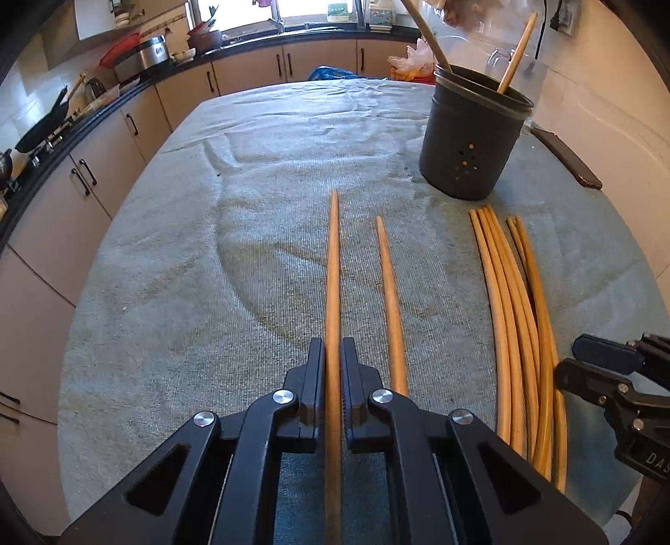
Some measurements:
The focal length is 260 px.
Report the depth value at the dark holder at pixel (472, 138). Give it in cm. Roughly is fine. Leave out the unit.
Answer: 15
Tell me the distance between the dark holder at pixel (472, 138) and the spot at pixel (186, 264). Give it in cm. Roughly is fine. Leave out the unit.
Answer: 22
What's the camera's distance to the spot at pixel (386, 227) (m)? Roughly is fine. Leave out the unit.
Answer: 0.17
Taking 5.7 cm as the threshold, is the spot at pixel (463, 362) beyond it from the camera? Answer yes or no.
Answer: Yes.
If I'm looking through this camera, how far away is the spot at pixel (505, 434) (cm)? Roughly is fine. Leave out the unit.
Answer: 9
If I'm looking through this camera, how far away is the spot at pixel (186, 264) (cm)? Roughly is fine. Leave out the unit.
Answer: 16
